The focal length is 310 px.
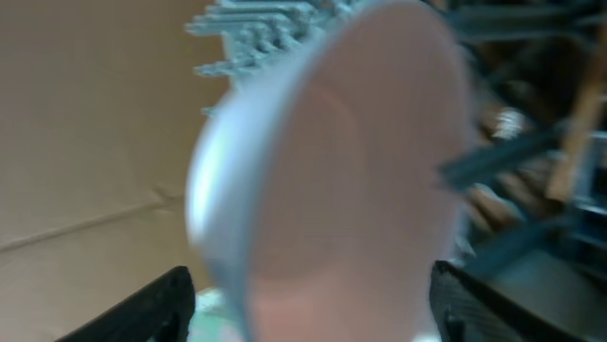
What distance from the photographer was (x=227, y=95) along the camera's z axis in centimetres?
55.3

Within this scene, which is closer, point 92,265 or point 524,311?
point 524,311

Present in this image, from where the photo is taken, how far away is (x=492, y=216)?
0.19 meters

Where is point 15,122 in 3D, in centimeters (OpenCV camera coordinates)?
(-39.8, -6.8, 41.9)

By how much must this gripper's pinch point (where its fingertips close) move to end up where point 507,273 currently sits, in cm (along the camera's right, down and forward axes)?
(10.3, 1.7, 5.8)

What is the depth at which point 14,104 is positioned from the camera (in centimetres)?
41.6

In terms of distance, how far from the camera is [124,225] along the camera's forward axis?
51.1cm

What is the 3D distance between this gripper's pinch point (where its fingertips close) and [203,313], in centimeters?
61.5

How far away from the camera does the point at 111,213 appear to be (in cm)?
49.8

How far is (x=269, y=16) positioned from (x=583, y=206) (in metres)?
0.34

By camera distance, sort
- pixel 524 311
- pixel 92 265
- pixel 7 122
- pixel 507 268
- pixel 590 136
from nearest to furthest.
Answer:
pixel 524 311 → pixel 590 136 → pixel 507 268 → pixel 7 122 → pixel 92 265

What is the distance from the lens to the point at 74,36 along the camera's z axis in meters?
0.44

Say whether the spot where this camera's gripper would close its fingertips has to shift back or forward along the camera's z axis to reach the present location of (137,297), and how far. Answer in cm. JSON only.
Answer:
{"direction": "back", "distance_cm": 2.6}

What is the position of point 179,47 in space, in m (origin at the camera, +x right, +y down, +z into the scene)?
(-0.206, -0.204, 0.504)

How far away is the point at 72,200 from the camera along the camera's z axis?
46.8 cm

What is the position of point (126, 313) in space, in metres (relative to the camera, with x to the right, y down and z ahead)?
(-0.037, 0.029, 0.063)

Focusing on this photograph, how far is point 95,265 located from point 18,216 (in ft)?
0.42

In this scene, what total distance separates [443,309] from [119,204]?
1.769ft

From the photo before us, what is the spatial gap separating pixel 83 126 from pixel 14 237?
0.19m

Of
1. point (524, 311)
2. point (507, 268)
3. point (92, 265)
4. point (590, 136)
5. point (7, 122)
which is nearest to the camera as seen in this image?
point (524, 311)

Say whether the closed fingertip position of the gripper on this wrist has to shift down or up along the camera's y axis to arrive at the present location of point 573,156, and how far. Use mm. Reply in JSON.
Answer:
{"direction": "up", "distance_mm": 41}

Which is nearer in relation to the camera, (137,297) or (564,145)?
(137,297)

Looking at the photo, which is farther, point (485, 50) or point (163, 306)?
point (485, 50)

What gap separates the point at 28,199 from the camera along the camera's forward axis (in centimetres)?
44.1

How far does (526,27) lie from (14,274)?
25.62 inches

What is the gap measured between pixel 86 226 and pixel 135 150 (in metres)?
0.14

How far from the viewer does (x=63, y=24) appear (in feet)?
1.40
